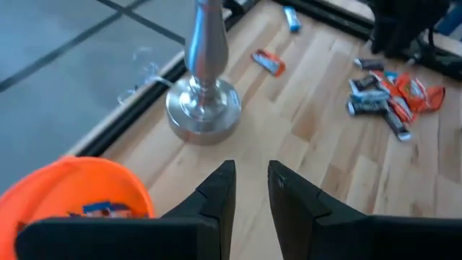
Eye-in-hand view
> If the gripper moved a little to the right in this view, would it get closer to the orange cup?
no
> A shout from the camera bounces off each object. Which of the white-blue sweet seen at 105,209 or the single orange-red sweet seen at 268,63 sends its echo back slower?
the single orange-red sweet
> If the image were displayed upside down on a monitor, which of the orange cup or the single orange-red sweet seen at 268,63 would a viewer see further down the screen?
the single orange-red sweet
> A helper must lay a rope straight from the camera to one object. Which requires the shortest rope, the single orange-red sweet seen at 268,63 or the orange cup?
the orange cup
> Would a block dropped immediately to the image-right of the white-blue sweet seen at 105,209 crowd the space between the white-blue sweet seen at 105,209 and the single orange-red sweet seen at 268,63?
yes
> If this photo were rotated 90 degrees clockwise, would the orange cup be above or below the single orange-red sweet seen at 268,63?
above
